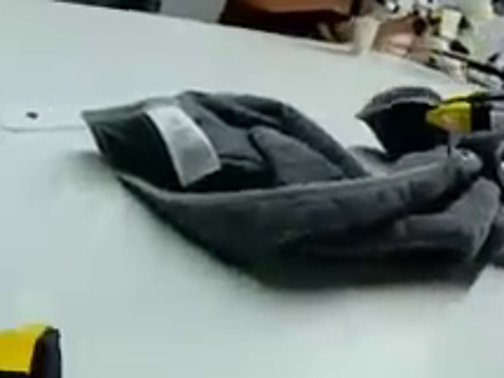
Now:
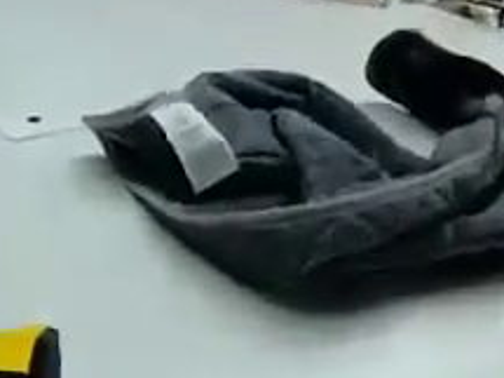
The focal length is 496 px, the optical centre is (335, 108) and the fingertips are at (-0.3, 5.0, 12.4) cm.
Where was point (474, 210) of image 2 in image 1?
[426, 211]
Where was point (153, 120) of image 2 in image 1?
[148, 118]
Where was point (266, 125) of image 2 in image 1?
[244, 139]
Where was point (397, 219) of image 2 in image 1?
[360, 208]
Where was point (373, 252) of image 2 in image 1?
[341, 238]
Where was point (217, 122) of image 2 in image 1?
[202, 129]
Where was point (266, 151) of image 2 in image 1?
[245, 156]
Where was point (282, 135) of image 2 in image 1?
[259, 146]
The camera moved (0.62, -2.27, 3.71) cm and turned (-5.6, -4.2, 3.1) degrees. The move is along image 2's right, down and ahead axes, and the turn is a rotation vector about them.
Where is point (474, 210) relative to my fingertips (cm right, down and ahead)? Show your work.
Match in image 1: (426, 211)
Lens distortion: small
Corrected for the turn = (426, 211) rotated by (5.6, 4.2, -3.1) degrees = (467, 157)
Disparity in y = 157 - 210 = -53 px
Pixels from centre = 157 - 108 = 49 px
Depth = (focal length * move down - pixels from centre * move ahead) / disparity = (496 * (-2.27) - 49 * 3.71) / (-53) = (-1125.92 - 181.79) / (-53) = -1307.71 / (-53) = 24.7 cm
Right of the camera ≈ 7.2 cm
Down from the camera ≈ 5.3 cm
Offset = (right, down, depth) - fingertips = (7.2, 5.3, 24.7) - (-0.3, 5.0, 12.4) = (7.5, 0.3, 12.3) cm
Between the fingers? no
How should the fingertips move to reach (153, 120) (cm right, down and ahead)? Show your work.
Match in image 1: (148, 118)
Lens distortion: small
Corrected for the turn = (148, 118) rotated by (5.6, 4.2, -3.1) degrees = (188, 79)
Disparity in y = 79 - 120 = -41 px
Pixels from centre = 79 - 108 = -29 px
Depth = (focal length * move down - pixels from centre * move ahead) / disparity = (496 * (-2.27) - (-29) * 3.71) / (-41) = (-1125.92 - (-107.59)) / (-41) = -1018.33 / (-41) = 24.8 cm
Right of the camera ≈ -9.6 cm
Down from the camera ≈ 0.6 cm
Offset = (right, down, depth) - fingertips = (-9.6, 0.6, 24.8) - (-0.3, 5.0, 12.4) = (-9.3, -4.4, 12.4) cm
Between the fingers? no
